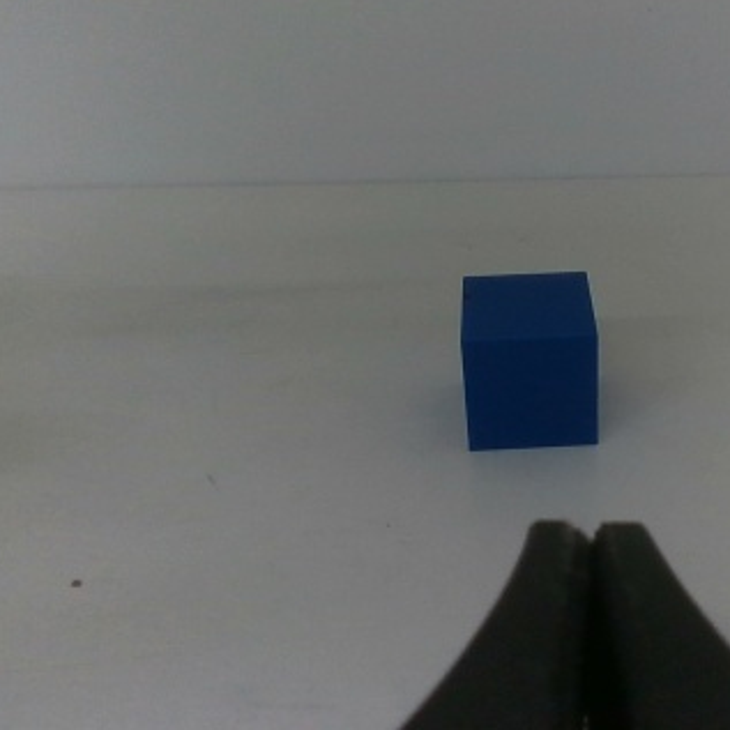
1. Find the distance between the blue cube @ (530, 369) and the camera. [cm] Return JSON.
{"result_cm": 38.5}
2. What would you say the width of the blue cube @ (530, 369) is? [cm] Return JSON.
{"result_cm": 4.9}
